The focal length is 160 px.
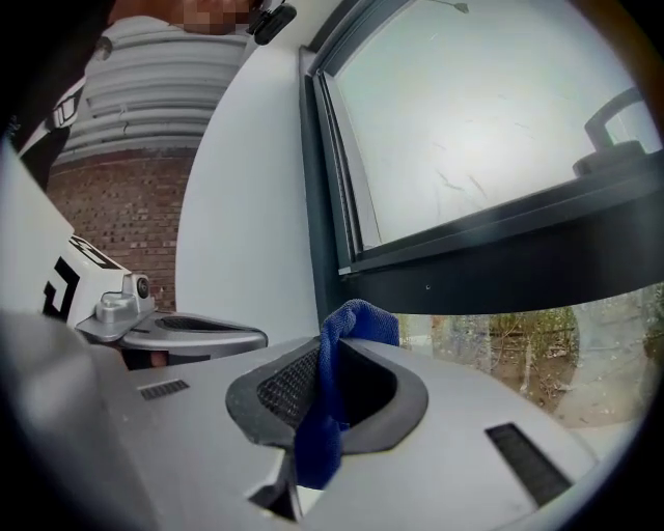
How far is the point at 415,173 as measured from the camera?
0.762 feet

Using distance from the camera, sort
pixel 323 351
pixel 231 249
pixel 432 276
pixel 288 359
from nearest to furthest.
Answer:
1. pixel 288 359
2. pixel 323 351
3. pixel 432 276
4. pixel 231 249

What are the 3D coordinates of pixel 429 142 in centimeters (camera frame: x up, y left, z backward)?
(19.7, -16.1, -19.8)

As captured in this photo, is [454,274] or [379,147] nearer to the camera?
[454,274]

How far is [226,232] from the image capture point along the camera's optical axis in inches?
9.64

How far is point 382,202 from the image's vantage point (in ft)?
0.985

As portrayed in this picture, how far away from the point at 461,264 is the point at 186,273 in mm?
373

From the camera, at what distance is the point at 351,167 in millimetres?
318

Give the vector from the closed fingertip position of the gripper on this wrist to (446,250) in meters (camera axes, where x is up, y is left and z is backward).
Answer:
(0.065, -0.132, -0.042)

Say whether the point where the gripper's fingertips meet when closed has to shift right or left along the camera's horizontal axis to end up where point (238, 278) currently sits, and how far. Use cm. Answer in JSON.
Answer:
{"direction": "left", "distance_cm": 15.2}

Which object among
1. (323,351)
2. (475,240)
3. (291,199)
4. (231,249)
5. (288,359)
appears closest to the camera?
(288,359)

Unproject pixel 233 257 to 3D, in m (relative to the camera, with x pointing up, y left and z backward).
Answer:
(0.006, 0.168, -0.245)

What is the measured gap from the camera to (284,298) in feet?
0.930

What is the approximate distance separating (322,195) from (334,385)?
1.059ft

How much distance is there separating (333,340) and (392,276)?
149 millimetres

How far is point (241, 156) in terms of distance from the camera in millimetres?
279

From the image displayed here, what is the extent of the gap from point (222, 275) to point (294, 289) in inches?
5.17

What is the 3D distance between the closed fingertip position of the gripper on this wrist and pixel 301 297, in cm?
20.3

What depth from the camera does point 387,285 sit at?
0.223 meters

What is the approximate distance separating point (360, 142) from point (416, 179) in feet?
0.632

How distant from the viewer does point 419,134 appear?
207mm

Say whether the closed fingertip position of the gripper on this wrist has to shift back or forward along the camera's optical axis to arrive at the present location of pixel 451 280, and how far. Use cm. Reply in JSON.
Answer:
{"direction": "forward", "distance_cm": 4.2}

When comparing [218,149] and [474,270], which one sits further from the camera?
[218,149]

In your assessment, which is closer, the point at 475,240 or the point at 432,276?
the point at 475,240

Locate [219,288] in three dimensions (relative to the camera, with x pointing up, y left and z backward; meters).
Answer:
(-0.045, 0.182, -0.222)

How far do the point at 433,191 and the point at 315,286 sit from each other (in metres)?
0.272

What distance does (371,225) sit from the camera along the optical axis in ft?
1.009
